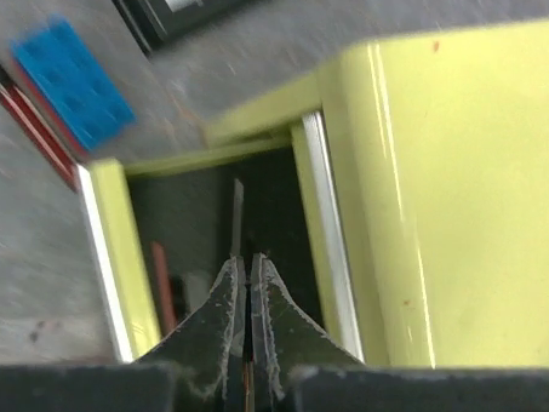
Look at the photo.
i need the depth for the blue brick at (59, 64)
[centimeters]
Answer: 26.8 cm
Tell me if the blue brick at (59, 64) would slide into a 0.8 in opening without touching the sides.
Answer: no
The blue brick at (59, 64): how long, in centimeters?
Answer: 6.3 cm
